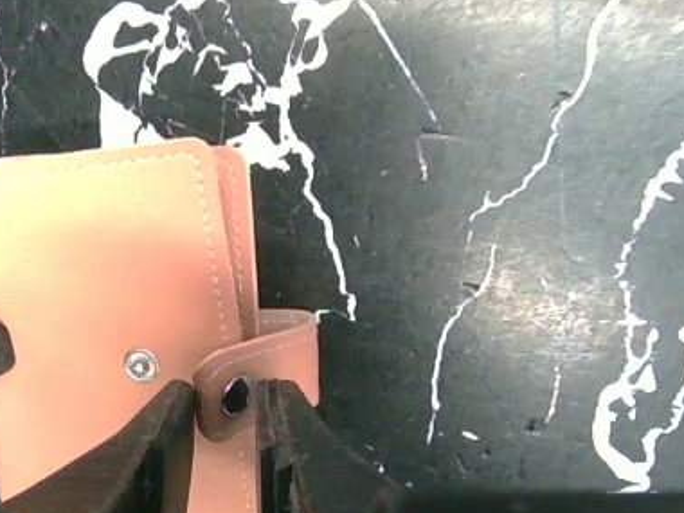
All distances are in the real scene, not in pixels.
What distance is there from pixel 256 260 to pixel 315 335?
24mm

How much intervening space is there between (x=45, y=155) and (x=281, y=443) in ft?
0.293

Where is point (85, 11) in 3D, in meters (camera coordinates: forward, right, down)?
(0.159, -0.058, -0.056)

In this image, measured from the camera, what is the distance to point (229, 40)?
15.9cm

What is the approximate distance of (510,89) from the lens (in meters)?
0.159

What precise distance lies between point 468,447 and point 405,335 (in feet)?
0.114

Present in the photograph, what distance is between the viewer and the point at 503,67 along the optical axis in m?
0.158

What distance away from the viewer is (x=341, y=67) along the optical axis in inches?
6.30

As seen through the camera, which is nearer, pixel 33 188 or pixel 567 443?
pixel 33 188

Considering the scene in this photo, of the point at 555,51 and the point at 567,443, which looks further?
the point at 567,443

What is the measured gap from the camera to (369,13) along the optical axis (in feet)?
0.514

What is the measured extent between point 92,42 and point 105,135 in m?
0.021

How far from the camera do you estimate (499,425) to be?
18.1 centimetres

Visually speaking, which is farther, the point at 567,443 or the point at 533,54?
the point at 567,443

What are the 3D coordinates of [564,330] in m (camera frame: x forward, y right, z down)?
(0.173, 0.052, 0.018)

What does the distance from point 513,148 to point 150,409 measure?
97 millimetres

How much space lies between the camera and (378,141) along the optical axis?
0.537ft

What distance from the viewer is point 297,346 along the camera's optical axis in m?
0.164

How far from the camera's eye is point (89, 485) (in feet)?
0.270

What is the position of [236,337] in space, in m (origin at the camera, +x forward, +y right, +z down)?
(0.160, -0.024, 0.019)

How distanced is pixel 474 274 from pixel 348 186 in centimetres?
3.6
